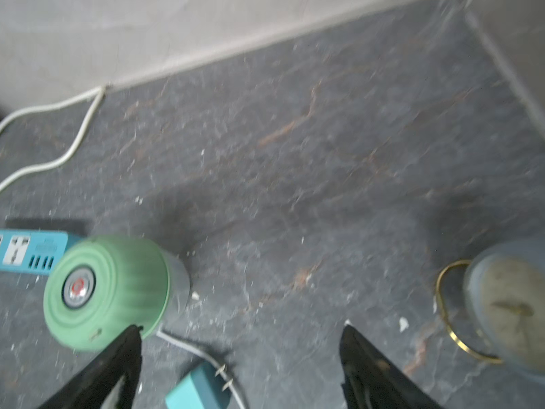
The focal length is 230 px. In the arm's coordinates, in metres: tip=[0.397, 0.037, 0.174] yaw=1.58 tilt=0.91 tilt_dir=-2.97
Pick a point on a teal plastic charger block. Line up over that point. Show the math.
Teal plastic charger block: at (197, 392)
Going straight down, the gripper lands at: (275, 325)
Offset right in the picture ≈ -0.071 m
Offset up in the picture ≈ -0.052 m
Picture right, in the arm's axes = (cos(yaw), sin(yaw)) = (cos(1.58), sin(1.58)) = (-0.009, 1.000)
Picture up, in the arm's axes = (-sin(yaw), cos(yaw)) = (-1.000, -0.009)
Move = offset right * picture right + offset up * picture up = -0.071 * (-0.009, 1.000) + (-0.052) * (-1.000, -0.009) = (0.053, -0.071) m
Goal = tip + move = (0.397, 0.037) + (0.053, -0.071) = (0.450, -0.034) m
Distance to move = sqrt(0.053^2 + (-0.071)^2) = 0.089 m
Lined up to begin with (within 0.02 m)? 0.089 >= 0.02, so no
